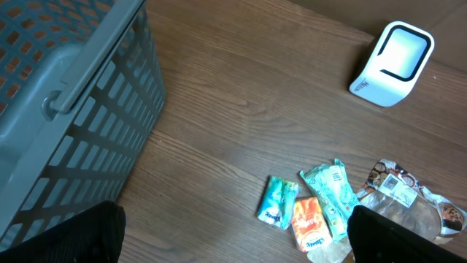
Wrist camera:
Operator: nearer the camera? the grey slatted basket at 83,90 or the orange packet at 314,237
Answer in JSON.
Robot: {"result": "grey slatted basket"}
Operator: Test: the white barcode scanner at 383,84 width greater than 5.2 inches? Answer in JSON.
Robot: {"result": false}
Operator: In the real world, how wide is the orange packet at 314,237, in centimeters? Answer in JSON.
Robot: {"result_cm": 5.1}
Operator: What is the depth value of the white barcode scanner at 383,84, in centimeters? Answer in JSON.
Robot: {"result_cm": 41.2}
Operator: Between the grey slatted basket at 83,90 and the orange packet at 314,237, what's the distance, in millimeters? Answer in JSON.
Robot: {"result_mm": 367}
